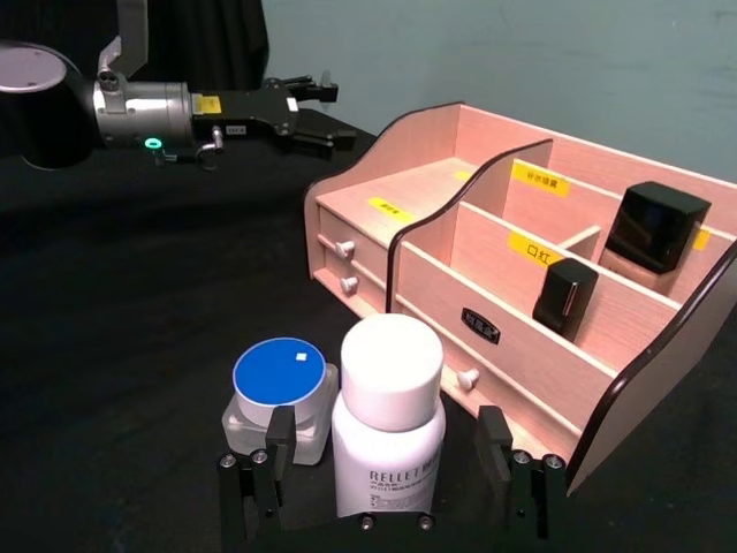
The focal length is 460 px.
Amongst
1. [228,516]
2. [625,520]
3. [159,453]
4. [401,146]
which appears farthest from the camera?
[401,146]

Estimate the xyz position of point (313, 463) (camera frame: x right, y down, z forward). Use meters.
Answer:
(-0.032, 0.115, 0.277)

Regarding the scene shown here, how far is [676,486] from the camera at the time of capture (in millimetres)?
266

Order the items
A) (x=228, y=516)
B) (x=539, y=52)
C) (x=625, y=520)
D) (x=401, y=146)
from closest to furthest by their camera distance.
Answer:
(x=228, y=516) < (x=625, y=520) < (x=401, y=146) < (x=539, y=52)

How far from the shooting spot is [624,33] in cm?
43.6

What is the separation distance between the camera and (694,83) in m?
0.41

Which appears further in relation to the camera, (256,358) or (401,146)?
(401,146)

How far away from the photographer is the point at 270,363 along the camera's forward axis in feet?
0.89

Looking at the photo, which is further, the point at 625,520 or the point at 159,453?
the point at 159,453

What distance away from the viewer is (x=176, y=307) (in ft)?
1.31

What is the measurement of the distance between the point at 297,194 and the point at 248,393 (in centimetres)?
37.8

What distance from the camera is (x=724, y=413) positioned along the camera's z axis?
307 mm

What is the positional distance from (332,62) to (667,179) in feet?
2.18

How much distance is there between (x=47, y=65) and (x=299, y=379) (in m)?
0.33

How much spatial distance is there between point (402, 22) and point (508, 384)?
0.58 m

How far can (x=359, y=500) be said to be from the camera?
180 mm

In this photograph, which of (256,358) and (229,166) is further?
(229,166)

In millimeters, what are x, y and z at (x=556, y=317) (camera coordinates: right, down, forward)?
(103, 22, 243)

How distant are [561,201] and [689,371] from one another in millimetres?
158

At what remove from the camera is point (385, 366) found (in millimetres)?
149

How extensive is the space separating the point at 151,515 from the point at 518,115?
551 millimetres

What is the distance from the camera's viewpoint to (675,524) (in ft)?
0.82

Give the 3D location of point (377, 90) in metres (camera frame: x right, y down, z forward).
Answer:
(0.020, -0.313, 0.761)
